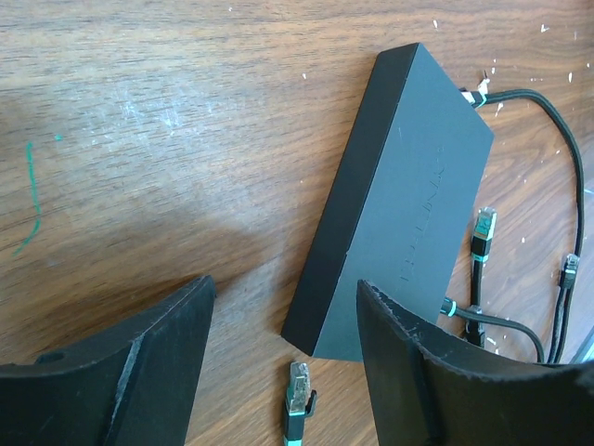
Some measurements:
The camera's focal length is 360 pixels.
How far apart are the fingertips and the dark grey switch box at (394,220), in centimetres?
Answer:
7.1 centimetres.
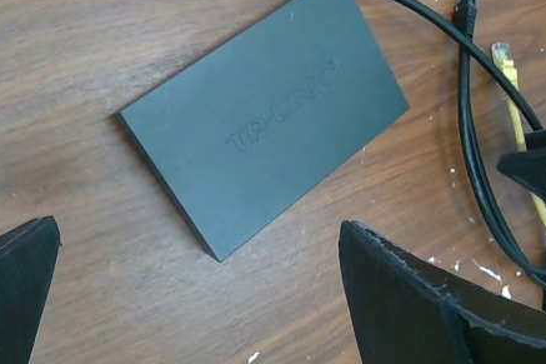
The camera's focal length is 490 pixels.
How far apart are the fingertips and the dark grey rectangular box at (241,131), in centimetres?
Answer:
13.0 centimetres.
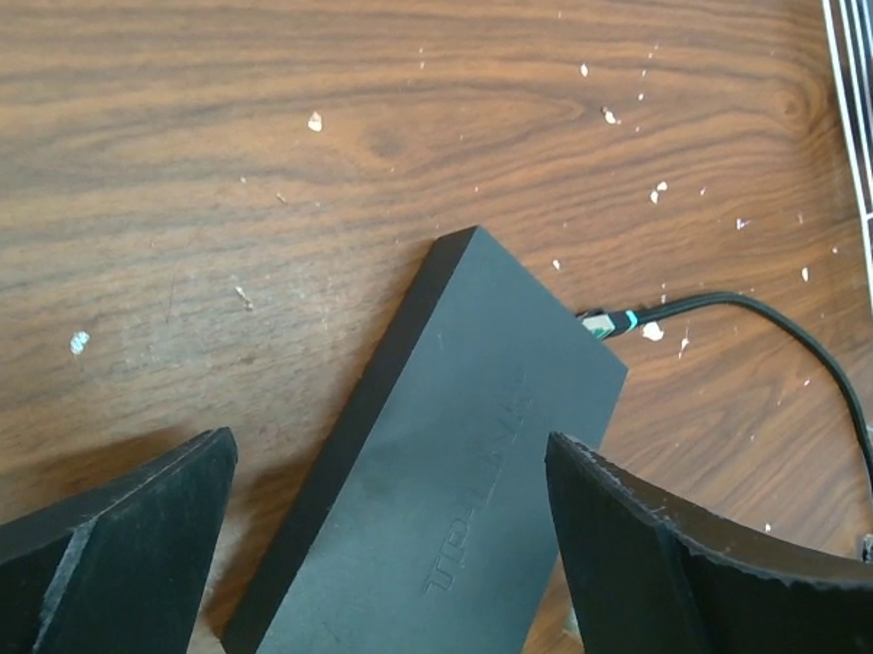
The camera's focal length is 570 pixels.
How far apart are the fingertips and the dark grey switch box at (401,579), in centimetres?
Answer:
5.7 centimetres.
